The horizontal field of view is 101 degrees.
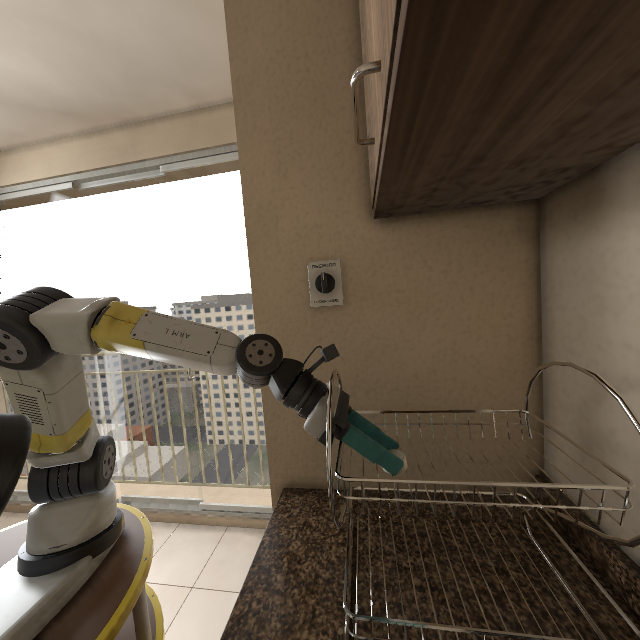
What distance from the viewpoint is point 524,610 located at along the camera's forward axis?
1.273 feet

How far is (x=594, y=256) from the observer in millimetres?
426

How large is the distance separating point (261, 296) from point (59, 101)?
182.6 cm

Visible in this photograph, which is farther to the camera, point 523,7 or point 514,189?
point 514,189

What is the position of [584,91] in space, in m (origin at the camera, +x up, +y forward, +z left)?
(0.214, 0.246, -0.248)

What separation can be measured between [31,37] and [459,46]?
6.021ft

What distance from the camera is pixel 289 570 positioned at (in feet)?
1.553

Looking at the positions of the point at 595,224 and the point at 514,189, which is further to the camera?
the point at 514,189

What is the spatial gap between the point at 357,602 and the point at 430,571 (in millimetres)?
146

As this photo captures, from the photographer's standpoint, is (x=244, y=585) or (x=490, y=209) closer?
(x=244, y=585)

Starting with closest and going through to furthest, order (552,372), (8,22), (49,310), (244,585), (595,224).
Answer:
(49,310) < (595,224) < (244,585) < (552,372) < (8,22)

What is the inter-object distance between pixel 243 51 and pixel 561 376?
3.259 ft

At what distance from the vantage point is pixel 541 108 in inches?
10.44

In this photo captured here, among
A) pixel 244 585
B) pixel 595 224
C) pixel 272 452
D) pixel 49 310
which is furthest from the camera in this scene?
pixel 272 452

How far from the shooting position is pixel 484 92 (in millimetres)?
238

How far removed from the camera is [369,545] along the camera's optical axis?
1.590 feet

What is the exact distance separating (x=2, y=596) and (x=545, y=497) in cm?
106.0

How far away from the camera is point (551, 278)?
1.725 ft

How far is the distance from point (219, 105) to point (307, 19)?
1.208 meters

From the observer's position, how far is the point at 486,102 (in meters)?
0.251

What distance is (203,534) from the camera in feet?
5.521

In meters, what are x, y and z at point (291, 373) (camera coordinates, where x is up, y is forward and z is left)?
(-0.083, 0.409, 0.044)

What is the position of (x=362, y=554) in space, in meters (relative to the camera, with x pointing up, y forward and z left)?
(-0.440, 0.492, -0.080)
